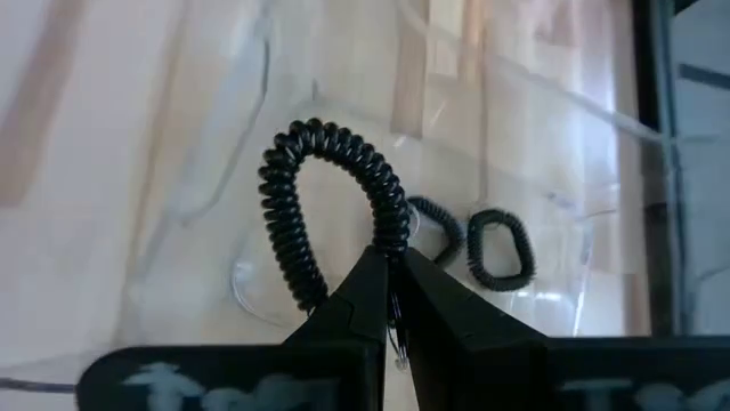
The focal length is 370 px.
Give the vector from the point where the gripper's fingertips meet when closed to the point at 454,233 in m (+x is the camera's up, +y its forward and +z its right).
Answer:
(-0.001, 0.129, 0.048)

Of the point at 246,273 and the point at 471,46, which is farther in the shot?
the point at 471,46

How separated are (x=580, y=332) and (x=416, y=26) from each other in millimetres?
246

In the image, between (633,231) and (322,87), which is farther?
(633,231)

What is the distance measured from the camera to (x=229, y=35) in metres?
0.240

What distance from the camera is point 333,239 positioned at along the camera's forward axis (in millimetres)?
230

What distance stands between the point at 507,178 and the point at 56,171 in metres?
0.280

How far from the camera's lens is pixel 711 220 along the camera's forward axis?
28.9 centimetres

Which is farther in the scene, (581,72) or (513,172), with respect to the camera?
(581,72)

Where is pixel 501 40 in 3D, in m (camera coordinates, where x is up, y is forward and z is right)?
(0.126, 0.286, 0.107)

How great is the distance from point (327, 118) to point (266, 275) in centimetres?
10.7

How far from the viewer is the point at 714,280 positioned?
0.278 metres

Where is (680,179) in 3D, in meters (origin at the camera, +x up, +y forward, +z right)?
(0.018, 0.285, 0.247)

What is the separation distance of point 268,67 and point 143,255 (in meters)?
0.137

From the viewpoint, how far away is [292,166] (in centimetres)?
9.9

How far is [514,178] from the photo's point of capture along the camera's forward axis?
0.870 feet

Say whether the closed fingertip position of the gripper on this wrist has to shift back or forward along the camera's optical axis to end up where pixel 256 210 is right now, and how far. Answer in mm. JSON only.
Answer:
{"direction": "forward", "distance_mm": 114}

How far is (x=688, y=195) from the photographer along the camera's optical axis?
0.286 metres

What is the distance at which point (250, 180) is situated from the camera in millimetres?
226

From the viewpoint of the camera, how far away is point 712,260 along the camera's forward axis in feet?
0.922

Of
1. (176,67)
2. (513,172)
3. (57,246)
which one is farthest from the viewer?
(513,172)

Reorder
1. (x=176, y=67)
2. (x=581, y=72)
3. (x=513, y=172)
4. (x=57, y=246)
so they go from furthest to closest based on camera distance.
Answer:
(x=581, y=72), (x=513, y=172), (x=176, y=67), (x=57, y=246)

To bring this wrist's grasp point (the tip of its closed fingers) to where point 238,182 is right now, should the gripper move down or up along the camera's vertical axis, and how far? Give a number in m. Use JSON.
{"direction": "up", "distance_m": 0.031}

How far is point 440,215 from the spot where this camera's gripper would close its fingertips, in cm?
13.6

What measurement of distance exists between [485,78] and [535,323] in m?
0.178

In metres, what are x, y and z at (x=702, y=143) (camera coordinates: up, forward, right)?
(0.049, 0.298, 0.276)

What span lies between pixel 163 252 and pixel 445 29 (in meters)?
0.245
